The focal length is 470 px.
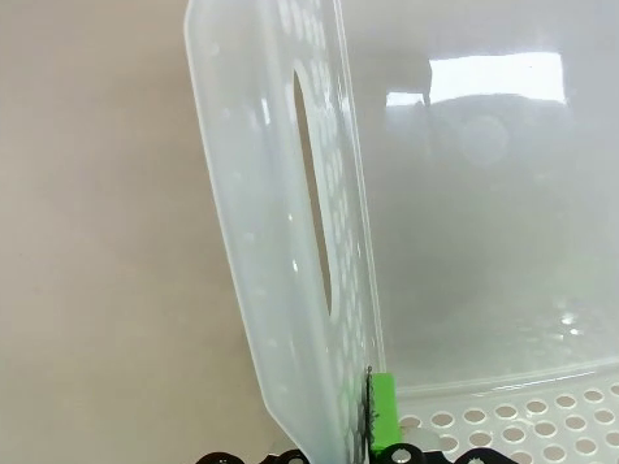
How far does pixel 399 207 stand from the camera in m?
0.17

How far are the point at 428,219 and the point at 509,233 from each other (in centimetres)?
3.2

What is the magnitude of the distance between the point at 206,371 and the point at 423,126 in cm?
13.1

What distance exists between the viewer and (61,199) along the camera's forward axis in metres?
0.18

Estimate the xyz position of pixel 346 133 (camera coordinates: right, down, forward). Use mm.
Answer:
(12, -34, 158)

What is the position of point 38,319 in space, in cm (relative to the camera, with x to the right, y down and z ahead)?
(-13.2, 4.0, 20.0)

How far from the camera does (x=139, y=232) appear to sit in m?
0.18

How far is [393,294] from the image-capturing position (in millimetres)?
183

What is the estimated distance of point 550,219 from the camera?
163 millimetres

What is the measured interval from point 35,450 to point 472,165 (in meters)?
0.29

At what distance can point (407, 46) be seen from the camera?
0.15 meters

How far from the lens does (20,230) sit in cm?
18.6

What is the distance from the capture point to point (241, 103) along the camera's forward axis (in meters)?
0.07

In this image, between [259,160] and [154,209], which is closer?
[259,160]

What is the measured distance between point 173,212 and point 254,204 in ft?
0.35

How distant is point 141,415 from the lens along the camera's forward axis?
207mm

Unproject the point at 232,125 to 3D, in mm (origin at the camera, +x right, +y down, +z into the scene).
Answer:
(-12, -16, 71)

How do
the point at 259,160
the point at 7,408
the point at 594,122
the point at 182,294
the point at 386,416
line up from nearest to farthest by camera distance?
the point at 259,160, the point at 386,416, the point at 594,122, the point at 182,294, the point at 7,408

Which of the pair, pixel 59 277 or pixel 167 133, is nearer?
pixel 167 133

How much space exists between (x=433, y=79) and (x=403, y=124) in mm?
19

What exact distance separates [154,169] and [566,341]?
182 mm

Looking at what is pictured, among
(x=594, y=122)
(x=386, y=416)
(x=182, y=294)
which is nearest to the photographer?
(x=386, y=416)

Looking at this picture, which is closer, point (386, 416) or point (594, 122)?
point (386, 416)
